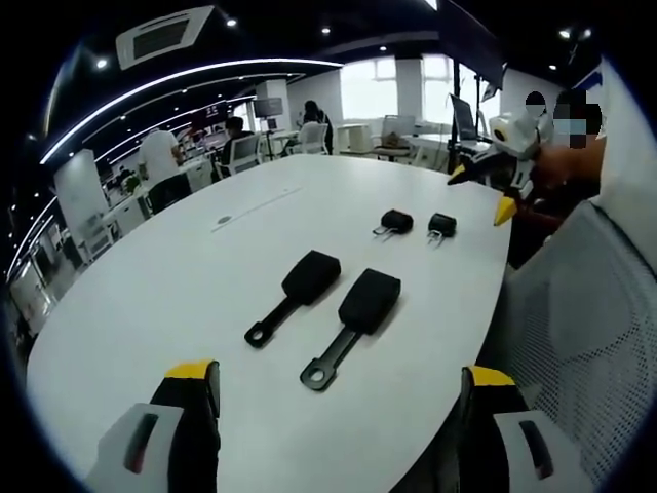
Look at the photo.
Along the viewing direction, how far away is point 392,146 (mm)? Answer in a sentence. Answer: That's 2664 mm.
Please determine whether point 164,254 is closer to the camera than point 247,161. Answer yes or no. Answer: yes
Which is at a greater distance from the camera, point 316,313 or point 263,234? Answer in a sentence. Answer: Point 263,234 is the more distant one.
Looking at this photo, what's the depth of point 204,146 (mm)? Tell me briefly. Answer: 2591 mm or so.
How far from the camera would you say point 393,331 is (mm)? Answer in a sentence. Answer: It's roughly 228 mm from the lens.
